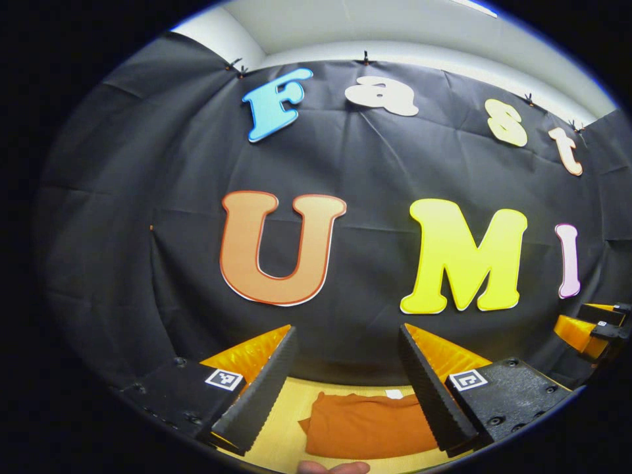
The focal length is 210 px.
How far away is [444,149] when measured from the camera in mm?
395

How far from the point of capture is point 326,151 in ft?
1.539

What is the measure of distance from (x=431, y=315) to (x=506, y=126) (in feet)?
2.255

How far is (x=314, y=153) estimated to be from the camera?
47.6 centimetres

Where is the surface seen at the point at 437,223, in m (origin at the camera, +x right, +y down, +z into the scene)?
(0.250, -0.034, 0.384)

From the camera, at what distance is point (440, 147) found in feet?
1.305

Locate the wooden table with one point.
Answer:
(276, 440)

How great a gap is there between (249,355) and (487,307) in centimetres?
50.4

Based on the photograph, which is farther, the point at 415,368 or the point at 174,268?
the point at 174,268

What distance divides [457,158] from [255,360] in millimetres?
553

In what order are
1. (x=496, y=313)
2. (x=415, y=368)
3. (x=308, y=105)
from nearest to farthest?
(x=415, y=368), (x=496, y=313), (x=308, y=105)

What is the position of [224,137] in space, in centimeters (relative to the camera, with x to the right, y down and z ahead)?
(-30.1, -34.4, 54.5)

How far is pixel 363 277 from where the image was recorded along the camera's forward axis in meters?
0.411

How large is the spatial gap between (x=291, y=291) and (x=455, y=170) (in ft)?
1.596

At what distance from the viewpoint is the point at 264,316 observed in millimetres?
452

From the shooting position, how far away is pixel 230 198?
503 millimetres

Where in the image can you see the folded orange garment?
[368,424]

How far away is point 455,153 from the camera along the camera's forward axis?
38.8 cm
